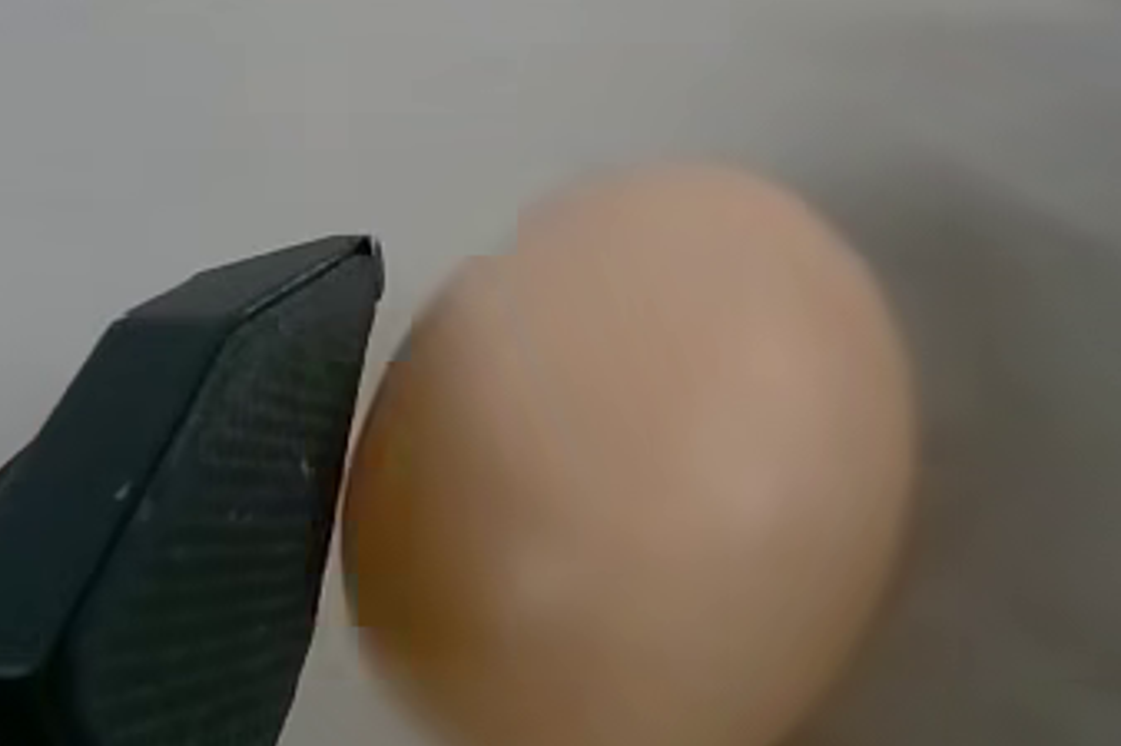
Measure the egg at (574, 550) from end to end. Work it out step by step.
True size ≈ 4.4 cm
Edges: (417, 708), (863, 262)
Size in the image = √((863 − 417)² + (708 − 262)²) = 631 px
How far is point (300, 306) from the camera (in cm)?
8.5
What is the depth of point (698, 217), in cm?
9.5
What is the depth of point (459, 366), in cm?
8.5
